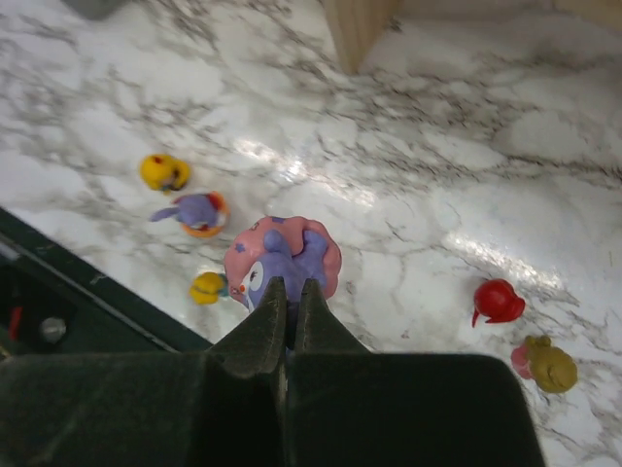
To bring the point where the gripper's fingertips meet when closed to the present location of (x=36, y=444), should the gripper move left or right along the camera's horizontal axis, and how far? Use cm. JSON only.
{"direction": "left", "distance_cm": 1.6}

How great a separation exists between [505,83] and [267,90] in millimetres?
239

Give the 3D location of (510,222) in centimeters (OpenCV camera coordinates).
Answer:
(18.3, -1.2, 35.2)

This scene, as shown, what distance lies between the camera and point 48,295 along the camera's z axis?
1.465 feet

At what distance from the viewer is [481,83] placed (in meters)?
0.365

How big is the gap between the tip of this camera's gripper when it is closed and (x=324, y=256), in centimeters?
5.2

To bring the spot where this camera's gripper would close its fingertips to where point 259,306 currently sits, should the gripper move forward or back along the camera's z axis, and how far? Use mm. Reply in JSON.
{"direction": "back", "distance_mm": 38}

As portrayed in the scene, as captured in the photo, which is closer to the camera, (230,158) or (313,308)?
(313,308)

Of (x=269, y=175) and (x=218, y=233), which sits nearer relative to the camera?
(x=218, y=233)

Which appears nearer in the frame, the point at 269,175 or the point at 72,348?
the point at 269,175

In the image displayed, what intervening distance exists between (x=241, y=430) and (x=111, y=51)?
0.530 meters

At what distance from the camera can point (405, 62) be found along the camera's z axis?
1.253ft

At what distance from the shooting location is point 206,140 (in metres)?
0.422

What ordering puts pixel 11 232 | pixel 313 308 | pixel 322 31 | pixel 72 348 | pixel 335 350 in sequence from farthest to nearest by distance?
pixel 11 232 > pixel 72 348 > pixel 322 31 > pixel 313 308 > pixel 335 350

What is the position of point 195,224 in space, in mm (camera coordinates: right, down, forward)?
(-108, -10, 350)

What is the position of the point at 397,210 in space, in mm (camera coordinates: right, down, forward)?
(82, -24, 374)

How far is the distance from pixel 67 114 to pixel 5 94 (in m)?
0.104

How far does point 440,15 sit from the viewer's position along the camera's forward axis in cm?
37.8

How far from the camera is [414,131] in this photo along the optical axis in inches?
14.78

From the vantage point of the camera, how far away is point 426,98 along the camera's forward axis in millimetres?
375

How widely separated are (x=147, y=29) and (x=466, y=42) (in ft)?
1.186

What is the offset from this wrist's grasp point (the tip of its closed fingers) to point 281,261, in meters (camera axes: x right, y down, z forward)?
(-0.008, -0.008, 0.022)

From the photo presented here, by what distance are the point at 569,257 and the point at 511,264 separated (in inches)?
1.92

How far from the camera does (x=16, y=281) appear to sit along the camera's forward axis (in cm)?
45.1

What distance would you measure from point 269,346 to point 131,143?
1.426 feet

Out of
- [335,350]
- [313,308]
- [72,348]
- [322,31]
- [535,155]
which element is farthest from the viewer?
[72,348]

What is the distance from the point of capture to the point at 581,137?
34.4 cm
